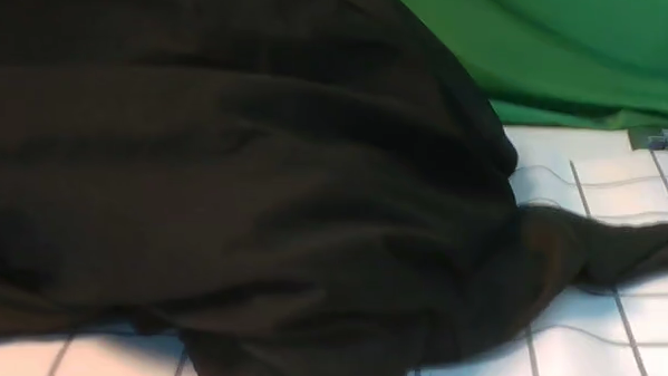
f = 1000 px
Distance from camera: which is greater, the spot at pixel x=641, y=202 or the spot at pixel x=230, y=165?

spot at pixel x=641, y=202

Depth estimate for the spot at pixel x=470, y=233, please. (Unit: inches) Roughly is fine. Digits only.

16

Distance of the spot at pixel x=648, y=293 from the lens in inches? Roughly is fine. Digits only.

18

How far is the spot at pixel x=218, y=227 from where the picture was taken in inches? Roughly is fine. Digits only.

14

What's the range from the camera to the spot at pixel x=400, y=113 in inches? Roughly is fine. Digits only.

17

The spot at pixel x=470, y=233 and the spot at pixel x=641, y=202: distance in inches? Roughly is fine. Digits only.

6

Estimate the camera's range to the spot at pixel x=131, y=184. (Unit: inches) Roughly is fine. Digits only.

15

